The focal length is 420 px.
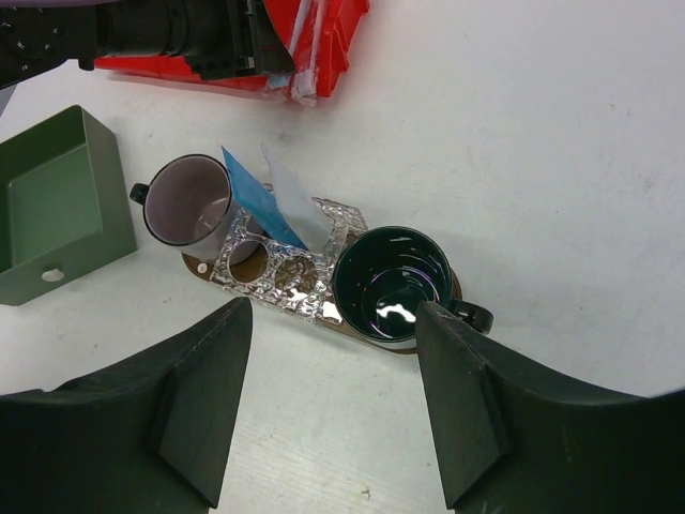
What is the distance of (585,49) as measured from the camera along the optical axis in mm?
449

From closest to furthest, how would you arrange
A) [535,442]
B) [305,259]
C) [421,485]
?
[535,442], [305,259], [421,485]

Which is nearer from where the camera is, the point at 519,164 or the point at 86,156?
the point at 519,164

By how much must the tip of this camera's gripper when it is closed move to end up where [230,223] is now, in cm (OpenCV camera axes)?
(-9.3, -4.7, 21.9)

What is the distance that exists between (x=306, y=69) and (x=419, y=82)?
131mm

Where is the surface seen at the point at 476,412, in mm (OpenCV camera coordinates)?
(28, 32, 85)

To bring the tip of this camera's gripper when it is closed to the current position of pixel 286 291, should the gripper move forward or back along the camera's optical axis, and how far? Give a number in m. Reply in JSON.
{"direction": "forward", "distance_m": 0.185}

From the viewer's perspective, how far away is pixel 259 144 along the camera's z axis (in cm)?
51.2

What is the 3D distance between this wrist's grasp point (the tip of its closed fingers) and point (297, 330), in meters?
0.29

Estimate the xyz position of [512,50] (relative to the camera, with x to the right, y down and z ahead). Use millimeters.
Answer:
(193, -230, 470)

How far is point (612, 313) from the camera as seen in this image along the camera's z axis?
37.0 cm

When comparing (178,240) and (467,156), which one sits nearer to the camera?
(178,240)

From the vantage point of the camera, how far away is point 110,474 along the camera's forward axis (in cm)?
6.1

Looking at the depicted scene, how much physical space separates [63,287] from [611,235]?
61.5 centimetres

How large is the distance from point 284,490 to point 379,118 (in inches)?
15.79

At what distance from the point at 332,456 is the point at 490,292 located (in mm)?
213

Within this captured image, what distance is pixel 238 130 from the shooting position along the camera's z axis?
527 millimetres

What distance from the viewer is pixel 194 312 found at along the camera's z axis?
46.8 cm

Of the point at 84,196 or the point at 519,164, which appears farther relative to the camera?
the point at 84,196

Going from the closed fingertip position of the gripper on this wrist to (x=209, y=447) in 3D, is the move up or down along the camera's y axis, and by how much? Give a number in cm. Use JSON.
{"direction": "down", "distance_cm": 2.8}

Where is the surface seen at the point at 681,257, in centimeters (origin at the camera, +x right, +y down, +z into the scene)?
(30.3, 0.2, 37.0)

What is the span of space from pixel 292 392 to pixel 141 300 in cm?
21.4

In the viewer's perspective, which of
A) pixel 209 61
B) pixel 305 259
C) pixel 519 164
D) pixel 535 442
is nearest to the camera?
pixel 535 442

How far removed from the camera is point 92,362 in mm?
480

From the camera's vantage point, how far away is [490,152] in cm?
44.0

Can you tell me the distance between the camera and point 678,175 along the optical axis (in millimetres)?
391

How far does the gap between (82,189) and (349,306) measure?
434 millimetres
